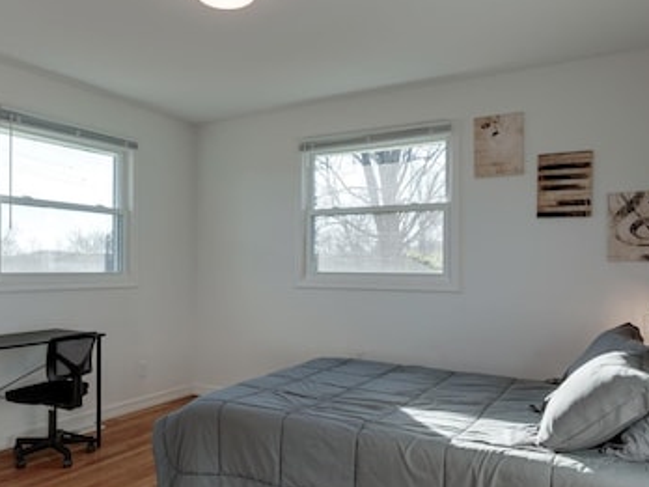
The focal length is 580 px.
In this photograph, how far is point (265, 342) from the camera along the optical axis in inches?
194

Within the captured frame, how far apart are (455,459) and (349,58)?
2526 mm

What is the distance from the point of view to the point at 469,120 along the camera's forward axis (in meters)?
4.24

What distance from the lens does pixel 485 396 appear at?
3151mm

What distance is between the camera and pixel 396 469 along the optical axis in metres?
2.33

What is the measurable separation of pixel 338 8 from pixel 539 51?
4.64 ft

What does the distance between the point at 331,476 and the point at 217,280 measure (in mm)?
2982

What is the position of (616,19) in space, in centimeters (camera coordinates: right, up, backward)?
(152, 118, -335)

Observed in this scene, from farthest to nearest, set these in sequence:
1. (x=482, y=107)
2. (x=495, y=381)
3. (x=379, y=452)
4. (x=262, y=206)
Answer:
(x=262, y=206)
(x=482, y=107)
(x=495, y=381)
(x=379, y=452)

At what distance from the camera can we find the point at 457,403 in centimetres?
297

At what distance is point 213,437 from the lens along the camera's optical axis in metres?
2.69

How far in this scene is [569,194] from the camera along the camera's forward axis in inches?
155

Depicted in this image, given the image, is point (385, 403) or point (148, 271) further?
point (148, 271)

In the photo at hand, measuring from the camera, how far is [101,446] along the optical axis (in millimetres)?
3726

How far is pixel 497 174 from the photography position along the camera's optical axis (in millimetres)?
4142

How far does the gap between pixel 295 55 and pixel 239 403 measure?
7.09ft

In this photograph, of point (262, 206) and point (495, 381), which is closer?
point (495, 381)

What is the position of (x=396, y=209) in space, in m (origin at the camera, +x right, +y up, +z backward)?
(0.52, 0.25, -4.50)

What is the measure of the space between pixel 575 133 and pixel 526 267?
0.90 metres

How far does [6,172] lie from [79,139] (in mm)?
638

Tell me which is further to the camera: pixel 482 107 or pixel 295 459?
pixel 482 107

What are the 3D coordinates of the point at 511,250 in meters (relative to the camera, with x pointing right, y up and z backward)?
(1.23, -0.06, -4.08)

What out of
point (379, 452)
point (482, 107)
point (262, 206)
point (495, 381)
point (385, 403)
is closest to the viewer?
point (379, 452)
